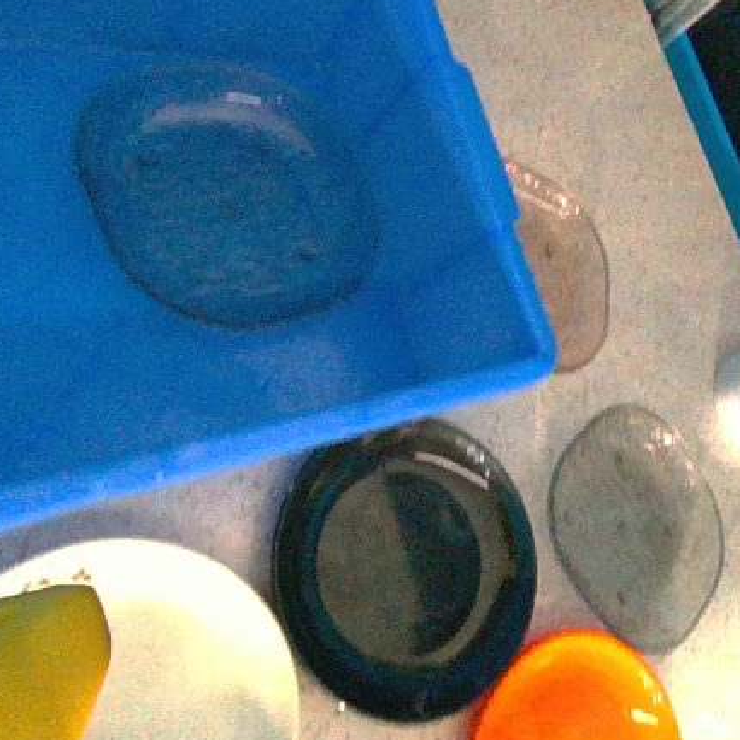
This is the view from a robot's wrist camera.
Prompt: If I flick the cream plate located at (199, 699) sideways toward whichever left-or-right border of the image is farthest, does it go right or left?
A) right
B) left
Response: A)

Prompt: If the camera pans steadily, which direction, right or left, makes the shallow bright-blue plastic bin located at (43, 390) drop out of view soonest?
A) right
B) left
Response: A)

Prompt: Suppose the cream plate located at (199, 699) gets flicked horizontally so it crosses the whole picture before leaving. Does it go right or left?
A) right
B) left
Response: A)

